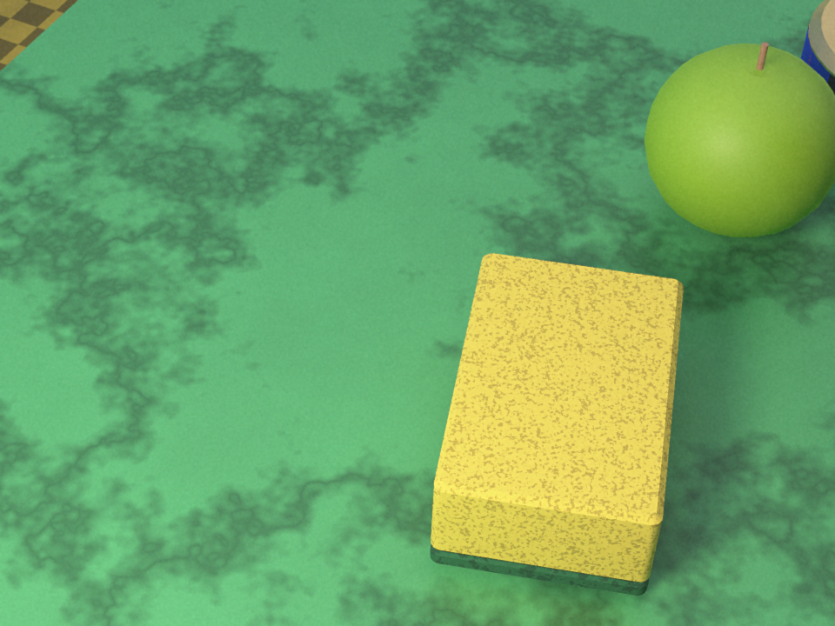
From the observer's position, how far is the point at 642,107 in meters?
0.667

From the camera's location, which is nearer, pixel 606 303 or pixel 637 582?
pixel 637 582

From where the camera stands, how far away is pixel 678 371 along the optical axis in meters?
0.566

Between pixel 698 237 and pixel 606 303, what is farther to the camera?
pixel 698 237

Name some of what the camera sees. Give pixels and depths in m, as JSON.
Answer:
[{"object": "sponge", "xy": [559, 425], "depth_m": 0.498}]

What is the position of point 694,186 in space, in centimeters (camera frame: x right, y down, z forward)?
(9.7, -4.4, 58.0)

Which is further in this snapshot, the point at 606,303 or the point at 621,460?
the point at 606,303

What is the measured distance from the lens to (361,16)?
0.705 meters

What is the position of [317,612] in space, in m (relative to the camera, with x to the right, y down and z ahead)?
(-0.030, 0.089, 0.494)

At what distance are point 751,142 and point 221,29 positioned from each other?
0.793 ft

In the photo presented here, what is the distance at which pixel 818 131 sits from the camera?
1.881ft

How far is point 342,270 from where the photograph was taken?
596mm

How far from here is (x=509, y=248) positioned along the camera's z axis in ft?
1.990

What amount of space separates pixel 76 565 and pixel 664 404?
7.28 inches

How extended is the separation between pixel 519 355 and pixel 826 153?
14.3cm

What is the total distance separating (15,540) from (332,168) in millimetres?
200

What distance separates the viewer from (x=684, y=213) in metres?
0.596

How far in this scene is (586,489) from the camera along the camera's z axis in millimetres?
481
